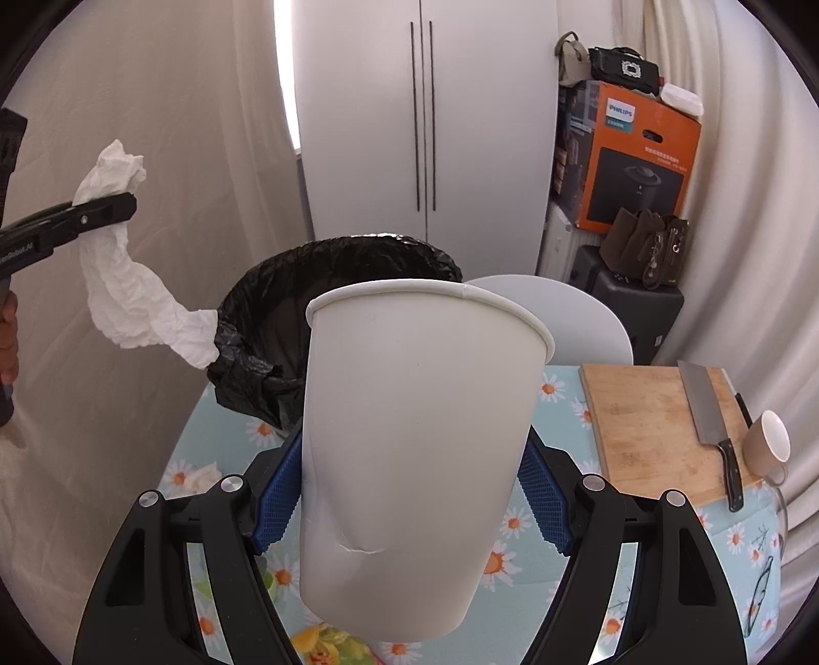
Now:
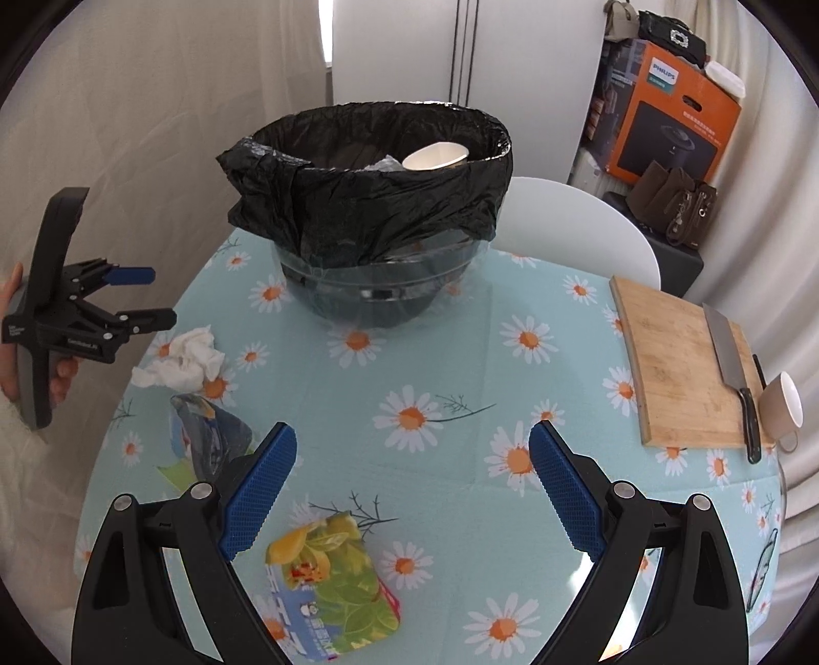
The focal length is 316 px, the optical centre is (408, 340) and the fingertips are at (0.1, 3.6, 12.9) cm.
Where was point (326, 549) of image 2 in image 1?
[335, 643]
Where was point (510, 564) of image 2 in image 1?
[486, 643]
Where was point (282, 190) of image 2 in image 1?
[255, 393]
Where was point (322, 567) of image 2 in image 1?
[333, 654]
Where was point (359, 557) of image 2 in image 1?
[359, 647]
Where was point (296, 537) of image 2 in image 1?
[312, 633]
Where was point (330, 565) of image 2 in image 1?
[339, 653]
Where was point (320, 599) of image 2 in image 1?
out of view
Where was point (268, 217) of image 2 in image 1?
[248, 408]
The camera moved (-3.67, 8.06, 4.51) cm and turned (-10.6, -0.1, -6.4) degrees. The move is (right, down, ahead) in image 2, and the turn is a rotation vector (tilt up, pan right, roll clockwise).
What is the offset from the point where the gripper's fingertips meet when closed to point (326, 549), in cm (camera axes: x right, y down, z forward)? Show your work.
Match in image 1: (335, 643)
Lens distortion: too large to triangulate
Depth: about 17.4 cm
Right of the camera: about -5.5 cm
Down from the camera: about 14.2 cm
Offset = (right, down, depth) - fingertips = (-5.5, 14.2, 17.4) - (0.1, 3.6, 12.9) = (-5.6, 10.6, 4.5) cm
Would closing now pinch that exact spot? no
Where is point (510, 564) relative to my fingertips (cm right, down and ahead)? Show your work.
Match in image 1: (486, 643)
Lens distortion: too large to triangulate
Depth: about 19.6 cm
Right of the camera: about 8.2 cm
Down from the camera: about 18.0 cm
Offset = (right, down, depth) - fingertips = (8.2, 18.0, 19.6) - (0.1, 3.6, 12.9) = (8.1, 14.4, 6.7) cm
Would closing now pinch that exact spot? no
